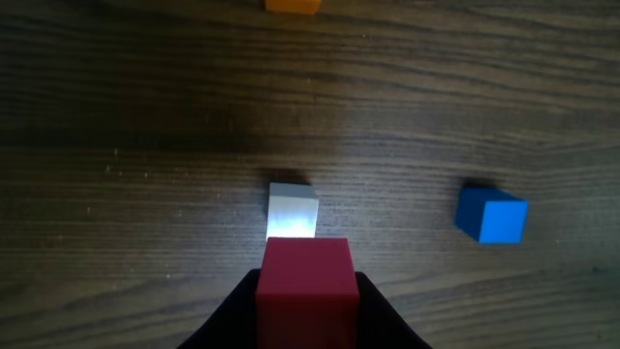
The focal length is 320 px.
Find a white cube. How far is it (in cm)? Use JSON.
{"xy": [292, 210], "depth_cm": 16.8}
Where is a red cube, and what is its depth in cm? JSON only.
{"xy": [305, 276], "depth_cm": 8.3}
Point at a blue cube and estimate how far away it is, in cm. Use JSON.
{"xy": [492, 213], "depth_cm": 17.7}
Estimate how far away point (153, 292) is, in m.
0.195
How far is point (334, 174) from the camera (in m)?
0.189
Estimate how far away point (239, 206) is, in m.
0.188
